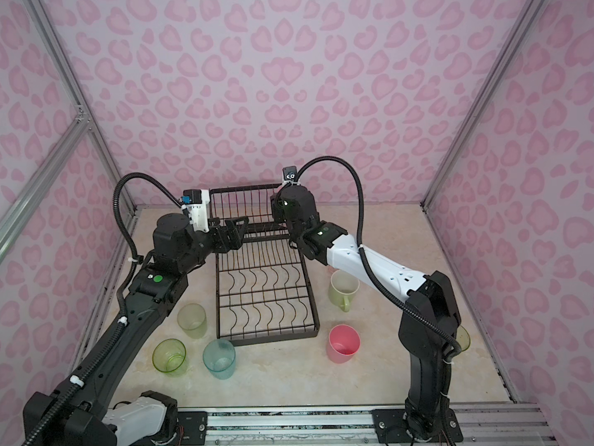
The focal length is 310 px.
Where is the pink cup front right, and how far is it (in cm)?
(344, 342), 85.9 cm
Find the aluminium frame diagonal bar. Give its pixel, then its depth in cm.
(79, 127), 88.6 cm
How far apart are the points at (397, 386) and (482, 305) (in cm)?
41.5
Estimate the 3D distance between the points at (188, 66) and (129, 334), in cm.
74.4
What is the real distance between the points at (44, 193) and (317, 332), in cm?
78.3
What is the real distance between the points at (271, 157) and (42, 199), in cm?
68.8
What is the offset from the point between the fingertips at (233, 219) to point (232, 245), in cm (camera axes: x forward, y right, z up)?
-7.5, 0.6, -5.9
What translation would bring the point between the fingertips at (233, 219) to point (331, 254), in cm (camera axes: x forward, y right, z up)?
-12.9, 20.8, -7.6
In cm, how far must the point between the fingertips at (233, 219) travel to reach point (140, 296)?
29.5
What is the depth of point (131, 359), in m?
0.48
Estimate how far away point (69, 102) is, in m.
0.90
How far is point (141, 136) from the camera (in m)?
1.03
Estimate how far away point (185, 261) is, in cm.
59.8
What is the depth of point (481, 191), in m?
0.98
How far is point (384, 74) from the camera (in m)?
0.89
